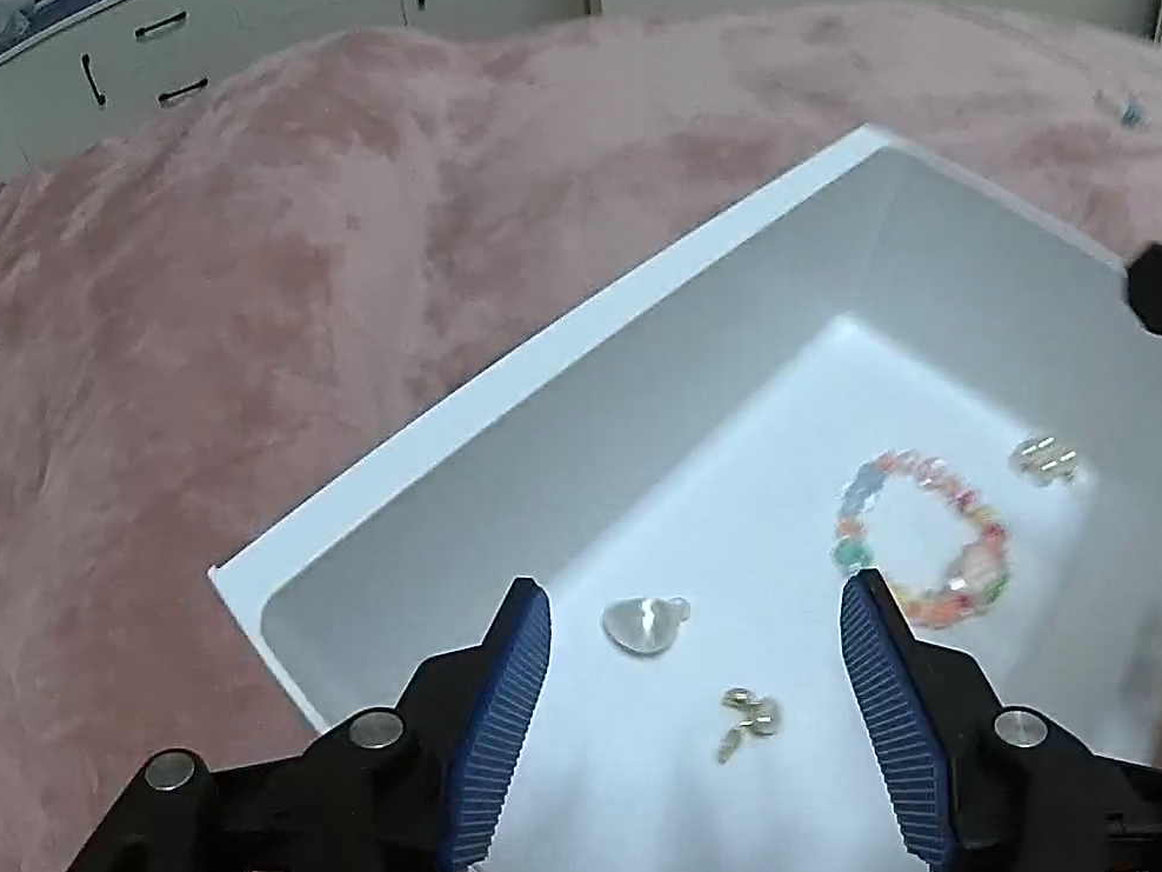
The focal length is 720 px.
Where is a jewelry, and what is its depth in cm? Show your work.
Location: (645, 627)
Edges: (602, 626), (679, 626)
Size in the image = 679 - 602 = 77 px
Real size ≈ 2.6 cm
Distance = focal length · real size / size in the image = 720 · 2.6 / 77 = 24.3 cm
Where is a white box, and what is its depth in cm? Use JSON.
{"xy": [678, 436], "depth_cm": 26.4}
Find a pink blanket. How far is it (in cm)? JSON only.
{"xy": [167, 330], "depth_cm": 26.5}
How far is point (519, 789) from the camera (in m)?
0.203
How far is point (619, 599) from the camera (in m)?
0.247
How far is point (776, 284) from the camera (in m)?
0.265
